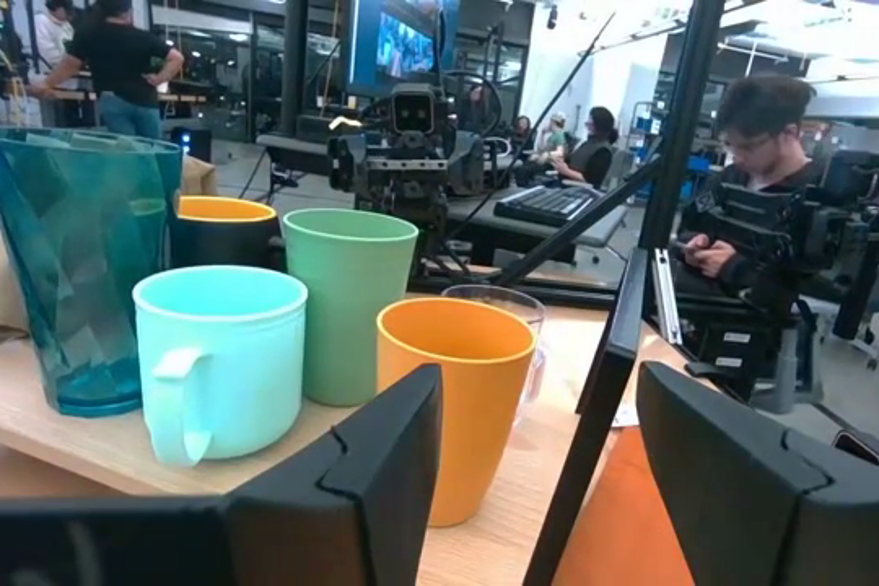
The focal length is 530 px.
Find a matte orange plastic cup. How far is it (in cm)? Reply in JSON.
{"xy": [459, 334], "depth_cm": 29.9}
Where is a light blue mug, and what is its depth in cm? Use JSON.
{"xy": [253, 331], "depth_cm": 27.0}
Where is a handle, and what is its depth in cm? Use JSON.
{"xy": [181, 433], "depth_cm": 26.2}
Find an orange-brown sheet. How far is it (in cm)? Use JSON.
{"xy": [622, 551], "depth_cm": 32.7}
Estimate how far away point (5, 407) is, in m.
0.32
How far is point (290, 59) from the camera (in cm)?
110.3
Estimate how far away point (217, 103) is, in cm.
436.5
